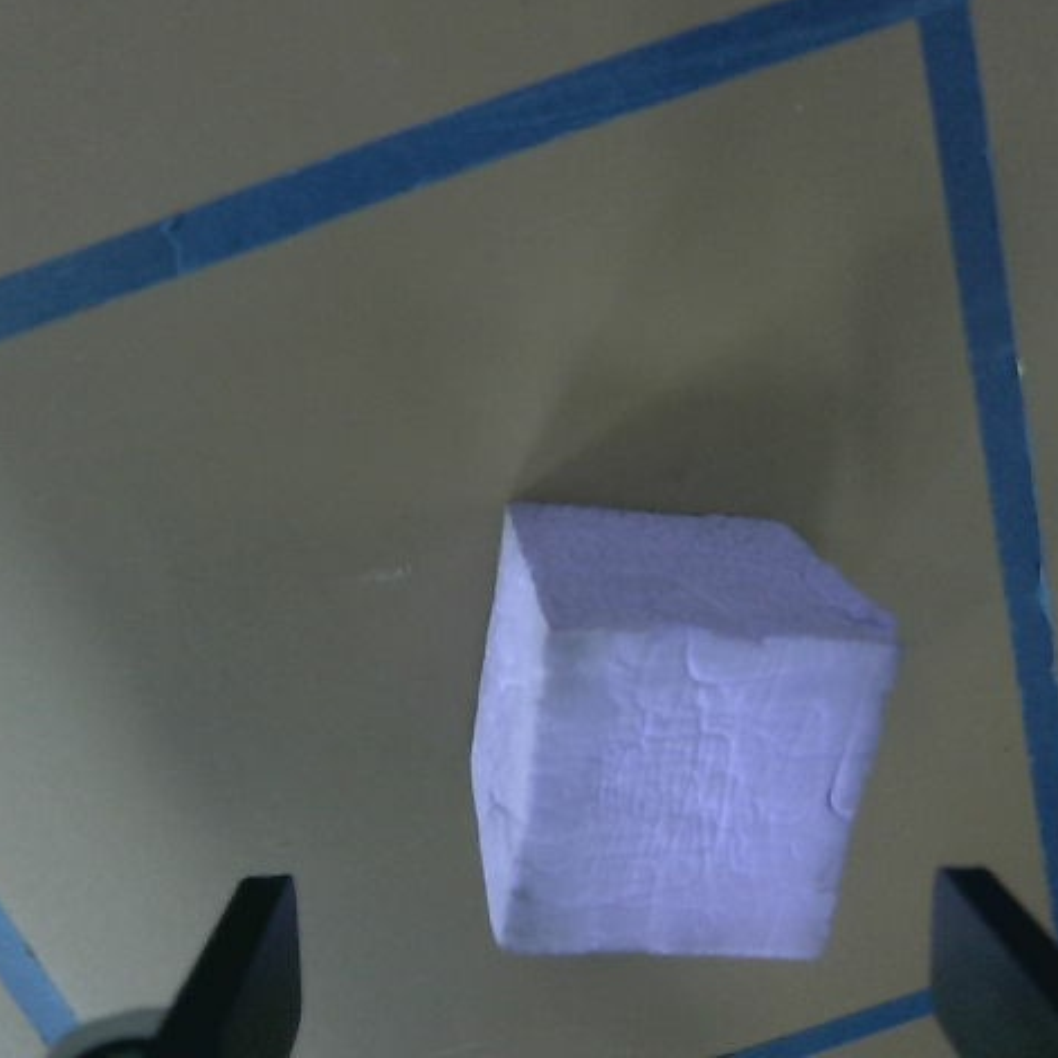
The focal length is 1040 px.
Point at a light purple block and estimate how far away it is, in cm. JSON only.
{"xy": [679, 744], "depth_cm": 16.1}
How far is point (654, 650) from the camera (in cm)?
15.5
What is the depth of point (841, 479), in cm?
21.4
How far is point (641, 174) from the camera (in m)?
0.188
